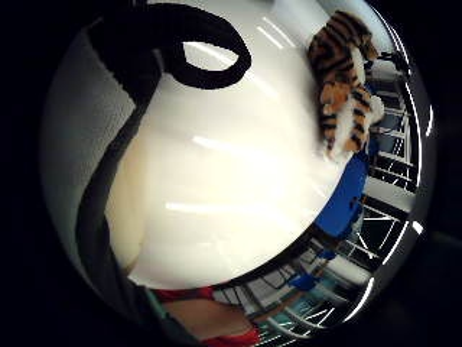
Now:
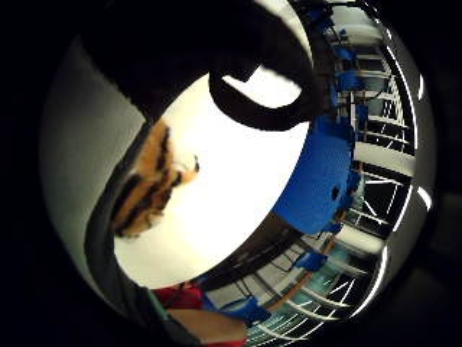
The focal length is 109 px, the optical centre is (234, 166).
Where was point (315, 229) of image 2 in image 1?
[335, 230]
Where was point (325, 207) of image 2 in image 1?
[345, 211]
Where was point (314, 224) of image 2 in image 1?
[336, 225]
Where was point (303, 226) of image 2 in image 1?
[328, 225]
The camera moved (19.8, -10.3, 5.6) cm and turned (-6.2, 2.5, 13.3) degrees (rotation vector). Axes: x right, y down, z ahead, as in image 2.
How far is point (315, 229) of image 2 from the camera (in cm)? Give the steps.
In image 1: (335, 230)
Lens distortion: too large to triangulate
Estimated depth ~ 33.3 cm
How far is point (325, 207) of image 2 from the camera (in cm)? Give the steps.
In image 1: (345, 211)
Lens distortion: too large to triangulate
Estimated depth ~ 31.8 cm
